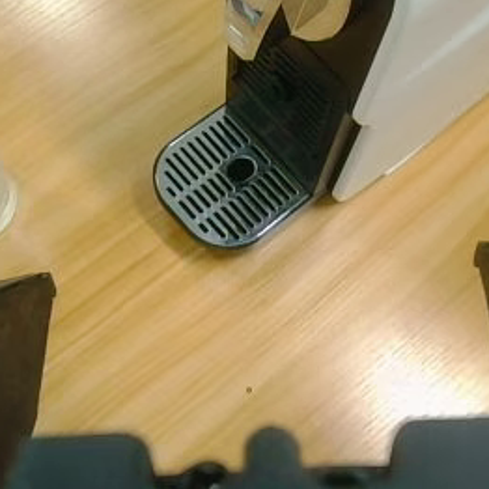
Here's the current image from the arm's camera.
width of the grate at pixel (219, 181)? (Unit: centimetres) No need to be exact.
8 cm
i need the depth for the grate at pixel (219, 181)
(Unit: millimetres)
342 mm
